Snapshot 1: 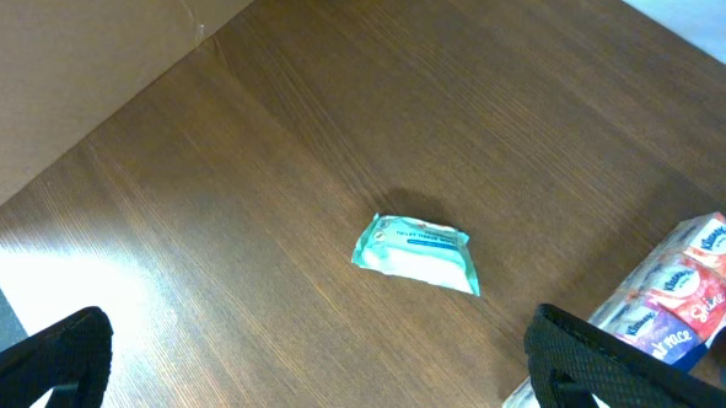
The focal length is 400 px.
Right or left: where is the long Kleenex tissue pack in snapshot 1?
right

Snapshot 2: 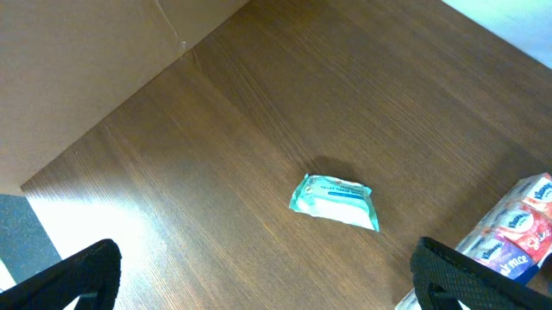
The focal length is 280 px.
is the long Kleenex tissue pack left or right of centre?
right

